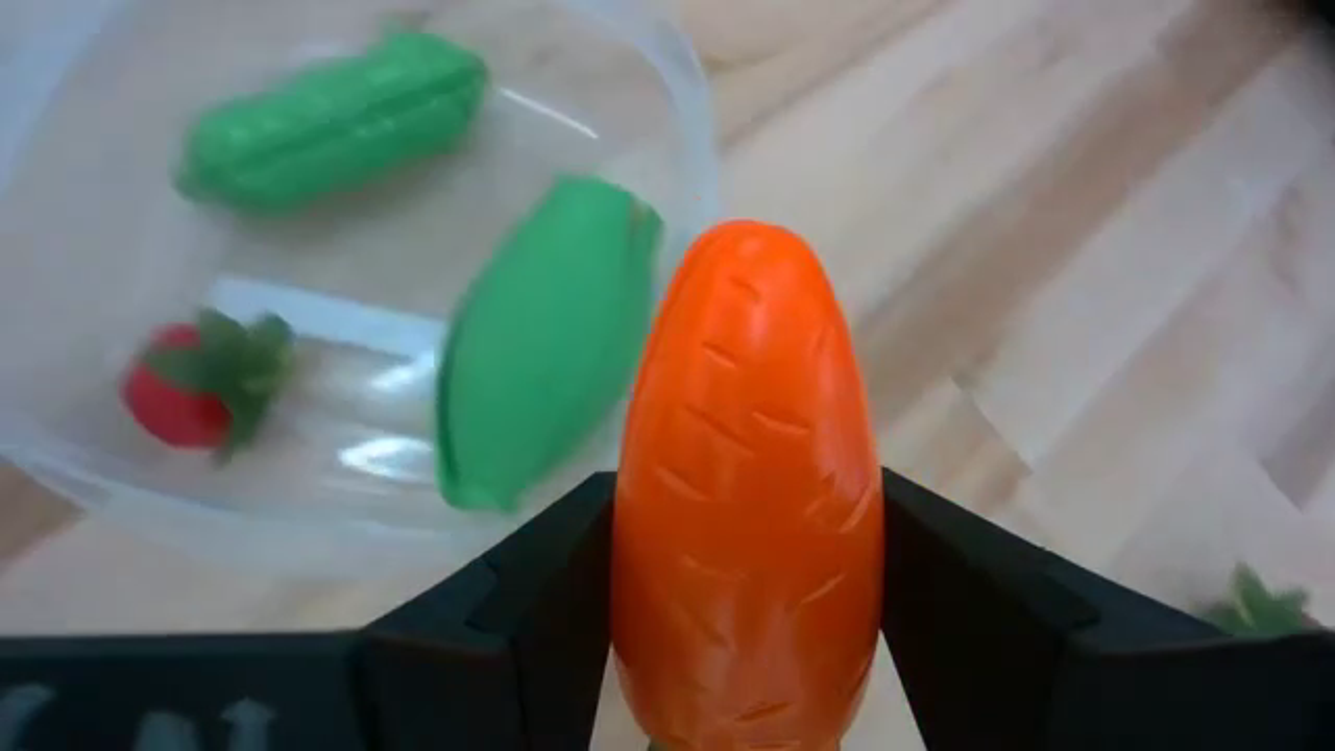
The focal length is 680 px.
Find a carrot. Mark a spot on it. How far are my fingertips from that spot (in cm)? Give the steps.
Where the fingertips would meet: pixel (736, 501), depth: about 11.0 cm
Carrot: pixel (747, 535), depth: about 8.1 cm
Forward = object depth - fingertip depth = 8.1 - 11.0 = -2.9 cm
Right of the fingertips: about -0.1 cm
Down from the fingertips: about -0.1 cm
Distance = sqrt(forward^2 + right^2 + down^2) = sqrt((-2.9)^2 + (-0.1)^2 + (-0.1)^2) = 2.9 cm
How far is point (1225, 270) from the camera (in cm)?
28.1
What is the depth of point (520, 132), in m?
0.224
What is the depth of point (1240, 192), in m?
0.294
